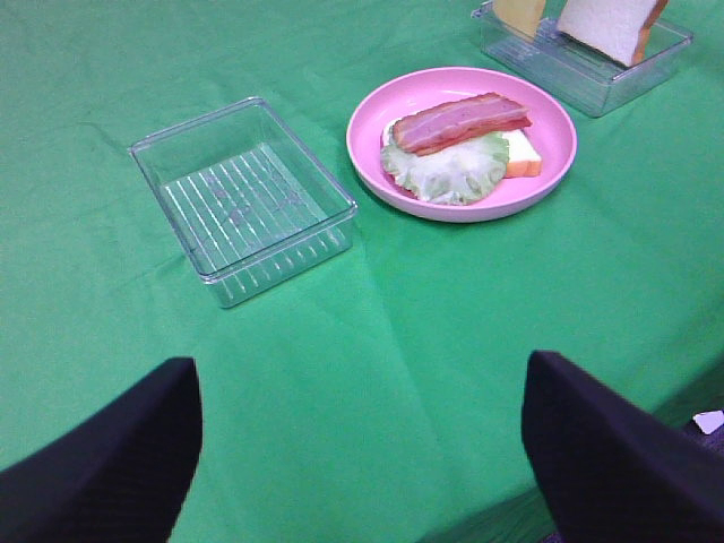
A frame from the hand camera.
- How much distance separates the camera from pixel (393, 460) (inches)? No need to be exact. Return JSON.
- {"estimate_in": 14}
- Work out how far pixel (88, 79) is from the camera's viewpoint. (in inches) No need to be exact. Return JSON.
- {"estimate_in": 27}
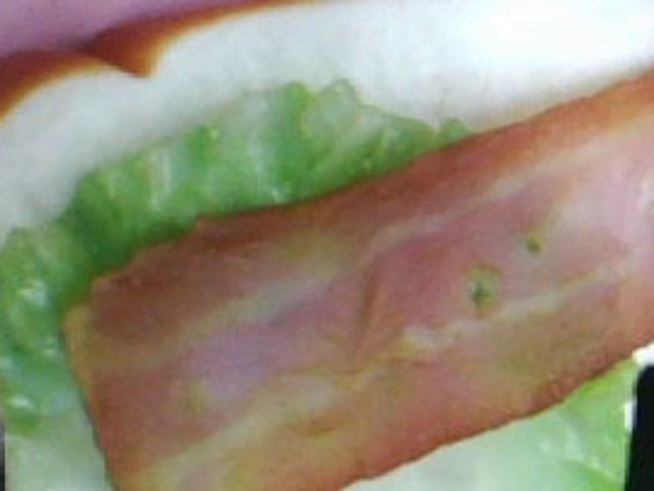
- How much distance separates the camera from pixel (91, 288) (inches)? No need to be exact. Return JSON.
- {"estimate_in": 6}
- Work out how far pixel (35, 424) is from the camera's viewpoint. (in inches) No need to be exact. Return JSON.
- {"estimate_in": 6}
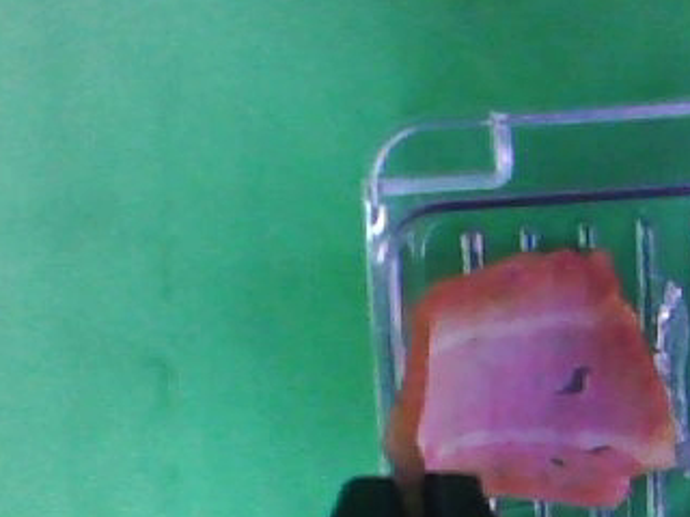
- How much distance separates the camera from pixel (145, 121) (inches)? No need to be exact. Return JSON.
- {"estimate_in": 8}
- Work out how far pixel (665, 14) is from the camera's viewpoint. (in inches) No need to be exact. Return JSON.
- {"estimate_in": 8}
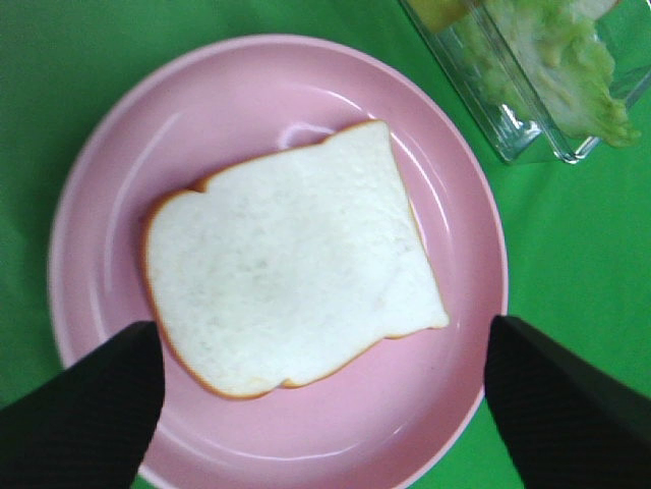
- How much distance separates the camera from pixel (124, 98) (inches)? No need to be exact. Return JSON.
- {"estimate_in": 7}
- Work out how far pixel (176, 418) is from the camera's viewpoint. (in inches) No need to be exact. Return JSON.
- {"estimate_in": 8}
